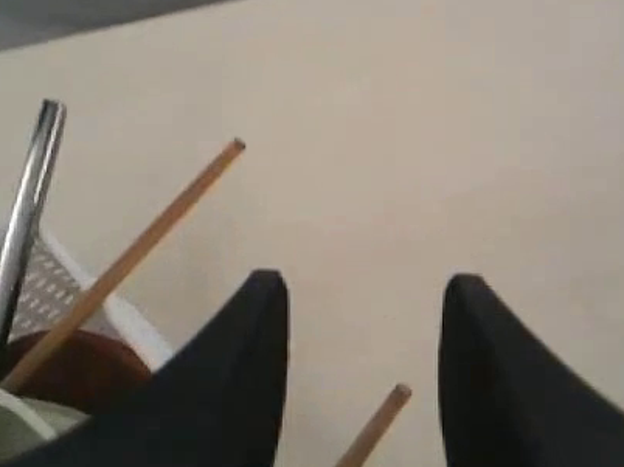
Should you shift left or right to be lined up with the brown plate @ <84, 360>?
Left, as far as I can tell.

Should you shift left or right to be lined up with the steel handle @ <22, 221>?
Left, as far as I can tell.

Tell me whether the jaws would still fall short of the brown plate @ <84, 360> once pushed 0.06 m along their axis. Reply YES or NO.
YES

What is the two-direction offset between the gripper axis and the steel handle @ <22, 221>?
You'd move 4.7 in to the left and 2.2 in down.

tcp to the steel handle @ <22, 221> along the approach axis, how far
About 6.1 in along the axis.

